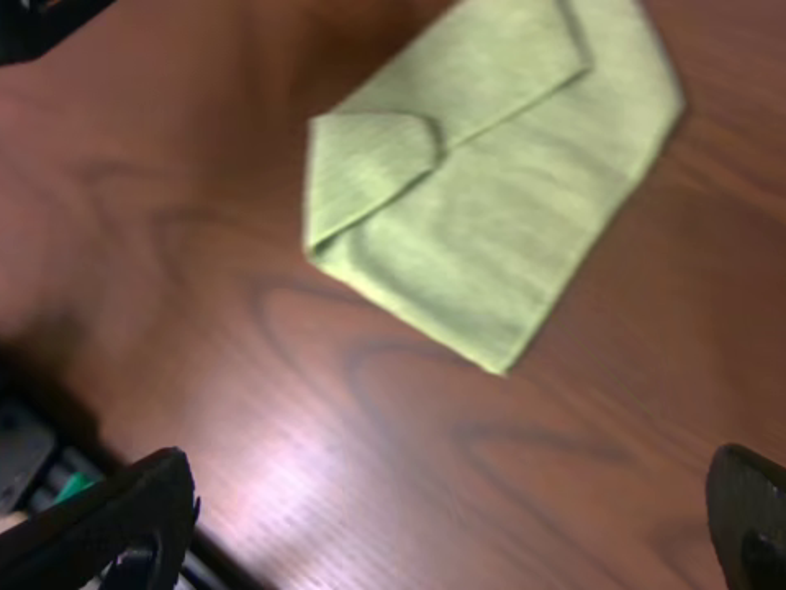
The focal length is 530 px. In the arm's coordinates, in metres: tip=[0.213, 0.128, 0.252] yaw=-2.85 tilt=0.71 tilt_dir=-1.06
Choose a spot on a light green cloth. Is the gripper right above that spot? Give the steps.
Light green cloth: pixel (482, 156)
Going straight down, the gripper lands at: (520, 449)
Offset right in the picture ≈ -0.021 m
Offset up in the picture ≈ 0.210 m
Picture right, in the arm's axes = (cos(yaw), sin(yaw)) = (cos(-2.85), sin(-2.85)) = (-0.958, -0.287)
Picture up, in the arm's axes = (-sin(yaw), cos(yaw)) = (0.287, -0.958)
Move = offset right × picture right + offset up × picture up = -0.021 × (-0.958, -0.287) + 0.210 × (0.287, -0.958) = (0.080, -0.195) m
Target = tip + move = (0.213, 0.128) + (0.080, -0.195) = (0.293, -0.067) m
Distance to move = √(0.080² + (-0.195)²) = 0.211 m
Lined up (within 0.02 m)? 0.211 ≥ 0.02, so no
